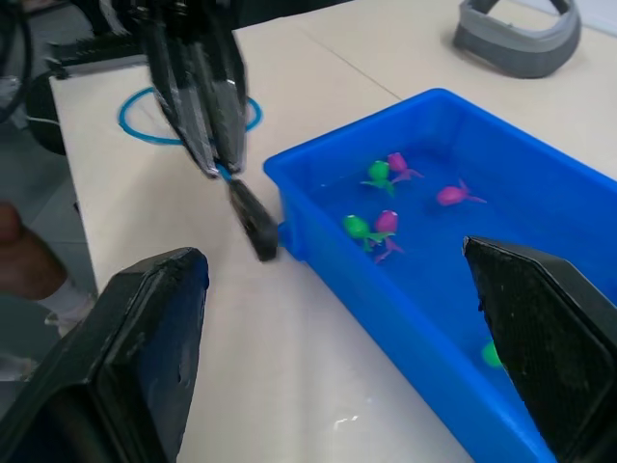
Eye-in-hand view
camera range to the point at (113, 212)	36cm
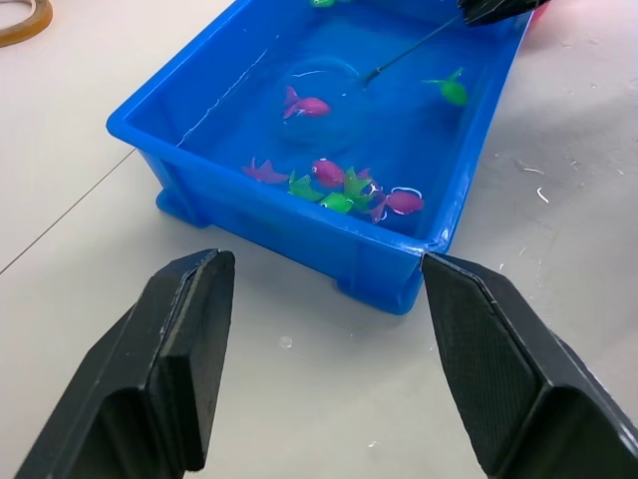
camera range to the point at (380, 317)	22cm
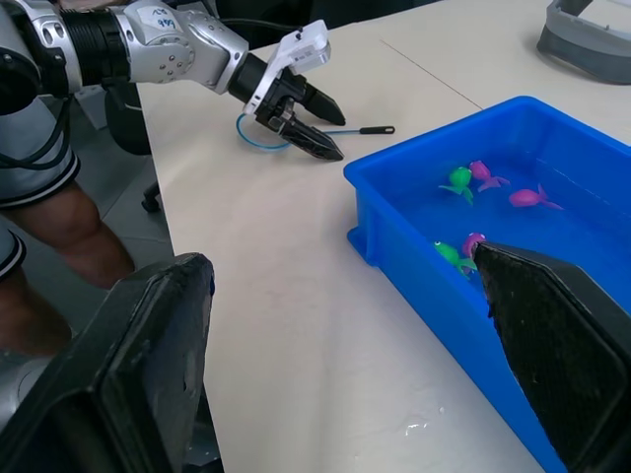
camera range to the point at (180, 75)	36cm
